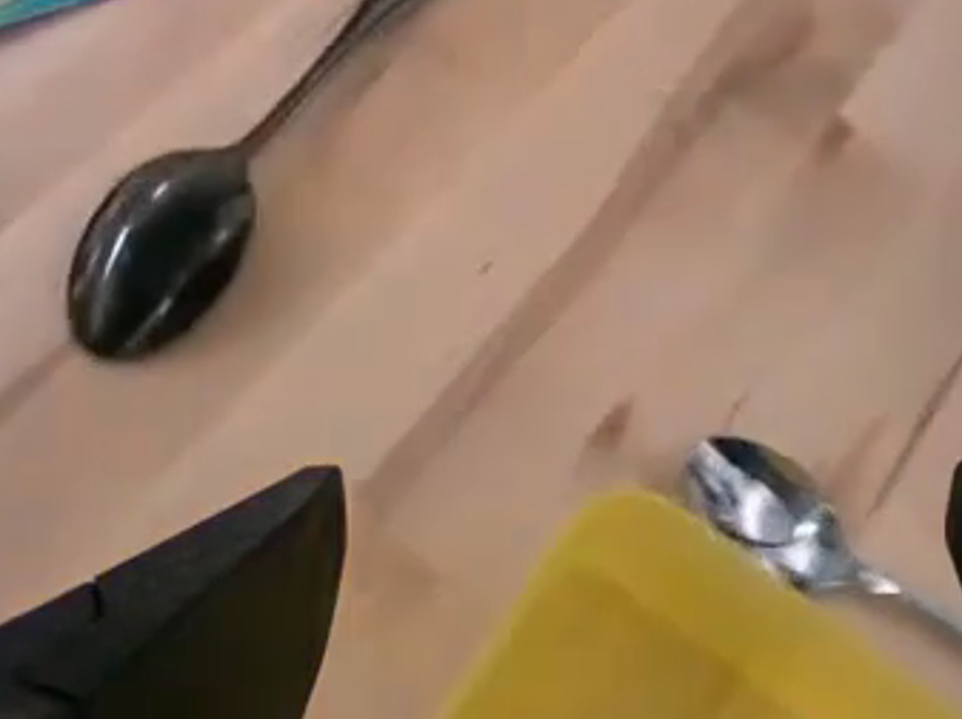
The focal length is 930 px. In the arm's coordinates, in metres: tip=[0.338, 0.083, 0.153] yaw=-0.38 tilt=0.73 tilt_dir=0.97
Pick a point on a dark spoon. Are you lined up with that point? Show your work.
Dark spoon: at (166, 235)
Going straight down, the gripper lands at: (491, 611)
Offset right in the image ≈ -0.097 m
Offset up in the image ≈ 0.101 m
Image right, in the arm's axes = (cos(yaw), sin(yaw)) = (cos(-0.38), sin(-0.38)) = (0.929, -0.371)
Image up, in the arm's axes = (-sin(yaw), cos(yaw)) = (0.371, 0.929)
Move = offset right × image right + offset up × image up = -0.097 × (0.929, -0.371) + 0.101 × (0.371, 0.929) = (-0.053, 0.130) m
Goal = tip + move = (0.338, 0.083) + (-0.053, 0.130) = (0.285, 0.213) m
Distance to move = √((-0.053)² + 0.130²) = 0.140 m
Lined up (within 0.02 m)? 0.140 ≥ 0.02, so no
